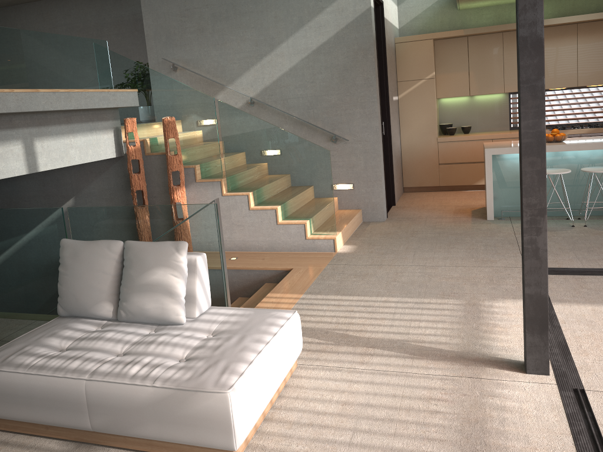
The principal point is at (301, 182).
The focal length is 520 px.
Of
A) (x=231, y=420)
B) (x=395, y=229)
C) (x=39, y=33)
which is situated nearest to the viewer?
(x=231, y=420)

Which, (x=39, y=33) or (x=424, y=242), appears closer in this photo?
(x=39, y=33)

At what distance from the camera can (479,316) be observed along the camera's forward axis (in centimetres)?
378

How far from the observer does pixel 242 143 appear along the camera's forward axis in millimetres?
5911

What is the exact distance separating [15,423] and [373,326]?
2.29 meters

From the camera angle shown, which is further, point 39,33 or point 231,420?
point 39,33

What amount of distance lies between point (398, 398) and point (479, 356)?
0.69 meters

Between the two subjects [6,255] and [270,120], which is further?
[270,120]

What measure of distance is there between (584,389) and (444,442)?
2.96 feet

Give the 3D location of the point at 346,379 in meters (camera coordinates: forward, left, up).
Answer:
(3.08, -0.27, -1.17)

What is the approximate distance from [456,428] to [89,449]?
1.84 meters

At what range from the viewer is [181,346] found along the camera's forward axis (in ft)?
9.18

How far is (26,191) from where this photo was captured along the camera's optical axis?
6888 millimetres

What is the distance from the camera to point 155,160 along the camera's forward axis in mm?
6201

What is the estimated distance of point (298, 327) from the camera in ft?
10.5

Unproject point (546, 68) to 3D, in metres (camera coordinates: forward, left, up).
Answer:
(8.06, -3.80, 1.76)

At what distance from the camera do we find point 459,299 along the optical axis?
4.12 metres

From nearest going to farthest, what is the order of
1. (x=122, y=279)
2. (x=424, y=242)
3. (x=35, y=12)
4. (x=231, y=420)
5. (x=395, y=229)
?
(x=231, y=420)
(x=122, y=279)
(x=424, y=242)
(x=395, y=229)
(x=35, y=12)

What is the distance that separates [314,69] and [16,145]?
3.66 metres

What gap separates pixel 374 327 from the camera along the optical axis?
375cm

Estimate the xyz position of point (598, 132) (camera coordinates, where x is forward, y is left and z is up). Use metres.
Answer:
(7.78, -4.44, 0.74)

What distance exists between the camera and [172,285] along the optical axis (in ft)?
10.2

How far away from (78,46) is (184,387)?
4.33 metres
